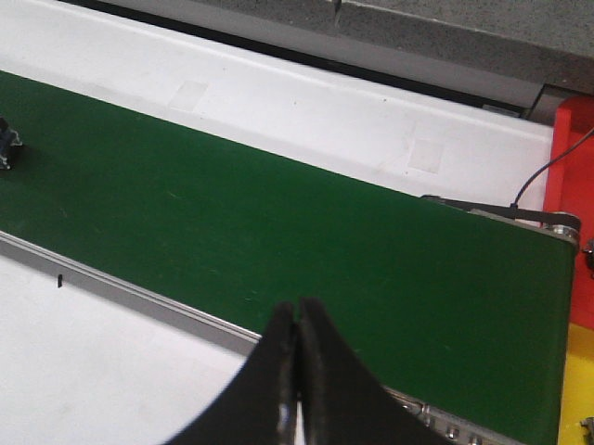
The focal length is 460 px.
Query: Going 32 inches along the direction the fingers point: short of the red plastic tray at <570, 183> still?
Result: no
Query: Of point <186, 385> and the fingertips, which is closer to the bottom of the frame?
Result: point <186, 385>
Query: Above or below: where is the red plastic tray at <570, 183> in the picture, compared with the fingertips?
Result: above
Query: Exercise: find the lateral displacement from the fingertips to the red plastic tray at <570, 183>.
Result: right 10.3 inches
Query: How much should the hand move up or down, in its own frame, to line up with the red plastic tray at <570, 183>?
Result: down 2.3 inches
